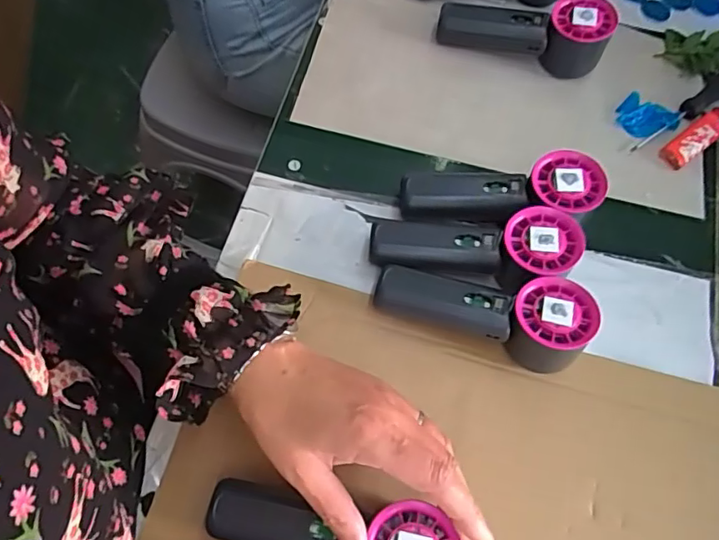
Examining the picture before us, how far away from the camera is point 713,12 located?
628mm

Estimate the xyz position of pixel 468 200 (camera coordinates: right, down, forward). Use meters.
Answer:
(0.087, -0.055, 0.460)

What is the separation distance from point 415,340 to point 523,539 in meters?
0.157

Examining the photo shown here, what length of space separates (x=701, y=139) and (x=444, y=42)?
0.837 feet

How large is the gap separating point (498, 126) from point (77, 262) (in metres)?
0.377

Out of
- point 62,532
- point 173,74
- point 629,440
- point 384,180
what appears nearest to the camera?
point 62,532

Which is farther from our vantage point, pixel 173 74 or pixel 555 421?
pixel 173 74

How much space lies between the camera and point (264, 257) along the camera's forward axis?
0.453 meters

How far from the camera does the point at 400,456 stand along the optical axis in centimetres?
29.7

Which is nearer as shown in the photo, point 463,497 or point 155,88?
point 463,497

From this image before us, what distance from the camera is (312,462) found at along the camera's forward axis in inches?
12.35

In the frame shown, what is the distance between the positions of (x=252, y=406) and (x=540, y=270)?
22.9 centimetres

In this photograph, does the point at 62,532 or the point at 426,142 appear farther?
the point at 426,142

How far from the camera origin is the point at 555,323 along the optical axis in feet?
1.295

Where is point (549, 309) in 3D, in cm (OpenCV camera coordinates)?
(13.3, 2.8, 39.9)

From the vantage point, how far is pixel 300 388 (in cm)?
31.5

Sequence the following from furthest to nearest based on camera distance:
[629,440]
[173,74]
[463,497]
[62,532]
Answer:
[173,74] → [629,440] → [463,497] → [62,532]

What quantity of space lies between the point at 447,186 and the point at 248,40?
13.92 inches

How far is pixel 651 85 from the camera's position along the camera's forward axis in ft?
1.852

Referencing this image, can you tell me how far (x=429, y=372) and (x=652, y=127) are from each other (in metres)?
0.326

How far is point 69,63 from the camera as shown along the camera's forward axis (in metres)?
1.408

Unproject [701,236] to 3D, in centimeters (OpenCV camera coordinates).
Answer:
(29.7, -2.8, 50.4)

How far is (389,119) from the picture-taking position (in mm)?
524
